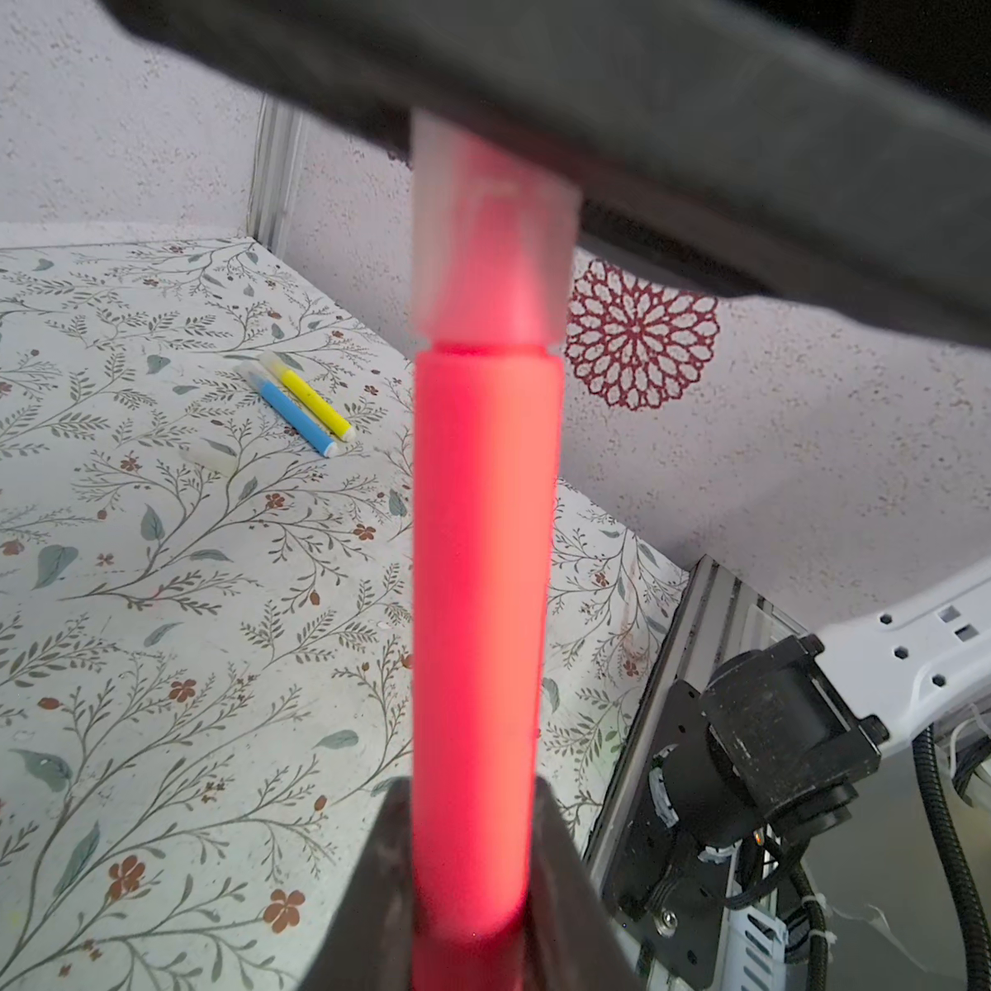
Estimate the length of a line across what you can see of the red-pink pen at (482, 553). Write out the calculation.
Actual size: about 1.5 cm
Opposite edges: (413, 553), (551, 553)
Size in pixels = 551 - 413 = 138 px
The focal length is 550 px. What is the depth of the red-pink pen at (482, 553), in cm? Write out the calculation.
Distance from the camera = focal length * actual size / size in pixels = 550 * 1.5 / 138 = 6.0 cm
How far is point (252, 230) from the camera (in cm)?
79.6
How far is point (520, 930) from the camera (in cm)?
7.2
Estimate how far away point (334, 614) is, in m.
0.399
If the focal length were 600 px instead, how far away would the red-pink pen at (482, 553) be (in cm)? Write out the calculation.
Distance from the camera = focal length * actual size / size in pixels = 600 * 1.5 / 138 = 6.5 cm
